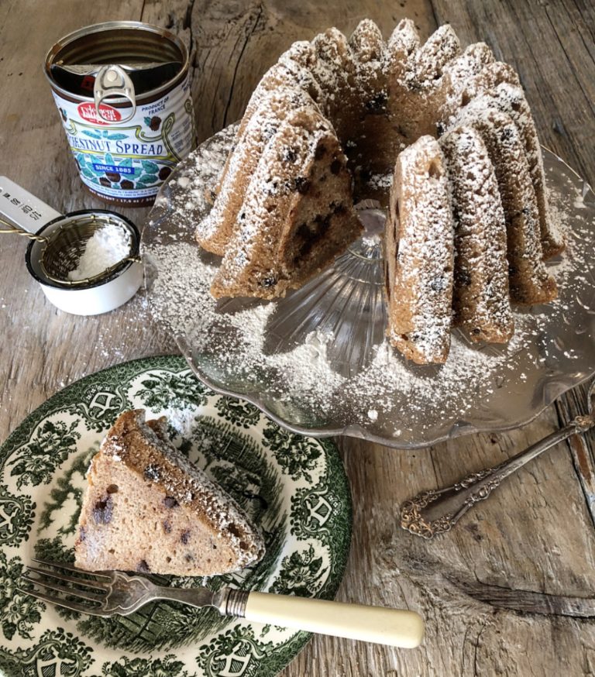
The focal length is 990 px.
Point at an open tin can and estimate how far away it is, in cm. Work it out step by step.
Location: (124, 106)
Edge pixels: (108, 22), (139, 205)
Apparent span = √((139 - 108)² + (205 - 22)²) = 186 px
True span ≈ 11.6 cm
Distance = focal length · true span / apparent span = 990 · 11.6 / 186 = 61.7 cm
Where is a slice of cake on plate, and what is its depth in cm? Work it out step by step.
Location: (158, 509)
Edge pixels: (91, 465), (246, 565)
Apparent span = √((246 - 91)² + (565 - 465)²) = 184 px
True span ≈ 9.3 cm
Distance = focal length · true span / apparent span = 990 · 9.3 / 184 = 50.0 cm
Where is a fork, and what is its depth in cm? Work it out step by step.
Location: (226, 603)
Edge pixels: (22, 578), (421, 630)
Apparent span = √((421 - 22)² + (630 - 578)²) = 402 px
True span ≈ 18.8 cm
Distance = focal length · true span / apparent span = 990 · 18.8 / 402 = 46.3 cm
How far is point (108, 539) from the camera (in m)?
0.499
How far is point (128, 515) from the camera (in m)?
0.502
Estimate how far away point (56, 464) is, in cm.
52.6
